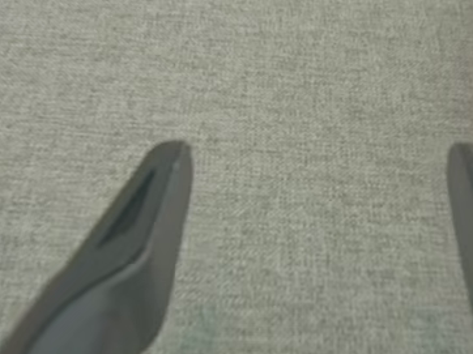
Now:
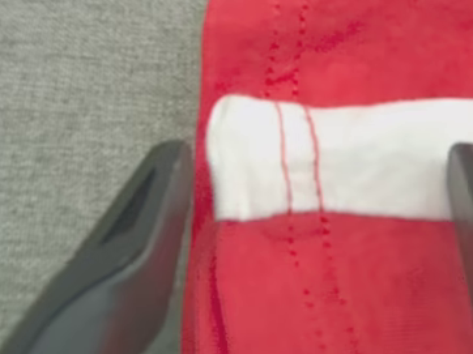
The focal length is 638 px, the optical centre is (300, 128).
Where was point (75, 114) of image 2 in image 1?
[267, 197]
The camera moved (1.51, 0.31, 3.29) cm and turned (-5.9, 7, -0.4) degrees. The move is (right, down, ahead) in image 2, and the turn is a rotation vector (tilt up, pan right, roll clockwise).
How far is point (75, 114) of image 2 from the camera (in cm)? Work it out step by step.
In image 1: (267, 197)
Lens distortion: small
With the camera's turn undone = (267, 197) rotated by (5.9, -7, 0.4) degrees = (188, 131)
Parallax in x = 188 − 75 = 113 px
Pixels from centre = 188 − 300 = -112 px
Depth = (focal length × move right − pixels from centre × move ahead) ÷ parallax = (638 × 1.51 − (-112) × 3.29) ÷ 113 = (963.38 − (-368.48)) ÷ 113 = 1331.86 ÷ 113 = 11.8 cm
